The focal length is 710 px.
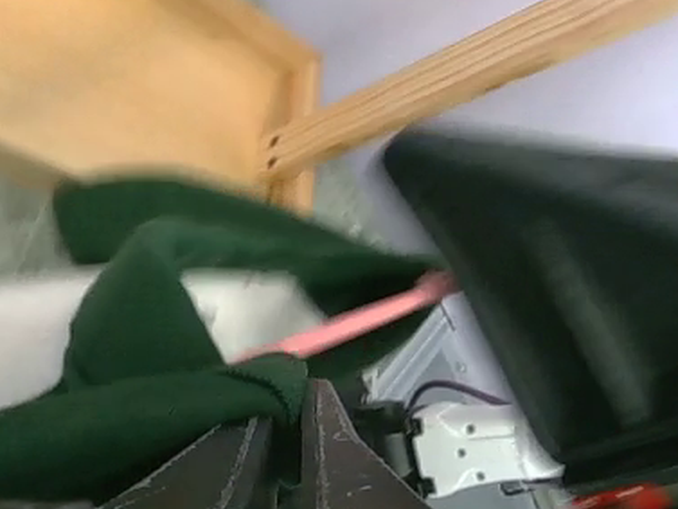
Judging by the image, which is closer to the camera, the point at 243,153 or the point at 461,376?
the point at 243,153

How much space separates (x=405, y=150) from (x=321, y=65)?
674 millimetres

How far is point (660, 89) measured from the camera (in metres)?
0.644

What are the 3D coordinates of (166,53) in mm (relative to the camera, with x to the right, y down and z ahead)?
(-154, -179, 638)

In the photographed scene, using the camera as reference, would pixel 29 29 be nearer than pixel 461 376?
Yes

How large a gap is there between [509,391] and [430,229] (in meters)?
0.041

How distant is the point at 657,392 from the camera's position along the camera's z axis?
0.476 feet

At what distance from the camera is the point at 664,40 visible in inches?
24.67

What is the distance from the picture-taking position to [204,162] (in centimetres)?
64.2

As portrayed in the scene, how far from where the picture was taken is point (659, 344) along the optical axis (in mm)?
144

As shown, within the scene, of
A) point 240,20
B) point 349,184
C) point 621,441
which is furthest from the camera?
point 349,184

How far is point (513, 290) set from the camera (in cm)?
15.6

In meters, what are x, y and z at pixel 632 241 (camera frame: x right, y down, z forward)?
(0.057, -0.002, 0.138)

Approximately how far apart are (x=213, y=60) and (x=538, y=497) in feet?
2.334

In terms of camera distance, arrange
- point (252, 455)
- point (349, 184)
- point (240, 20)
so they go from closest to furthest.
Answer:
point (252, 455), point (240, 20), point (349, 184)

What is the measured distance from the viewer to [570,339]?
153 mm

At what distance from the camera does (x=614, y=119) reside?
67.5 centimetres

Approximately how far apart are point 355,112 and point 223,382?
19.92 inches

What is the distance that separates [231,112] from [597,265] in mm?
578

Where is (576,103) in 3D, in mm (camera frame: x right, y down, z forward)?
(226, -143, 686)

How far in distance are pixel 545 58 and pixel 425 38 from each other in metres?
0.251

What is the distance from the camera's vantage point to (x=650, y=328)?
14.4 centimetres

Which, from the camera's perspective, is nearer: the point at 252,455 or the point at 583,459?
the point at 252,455
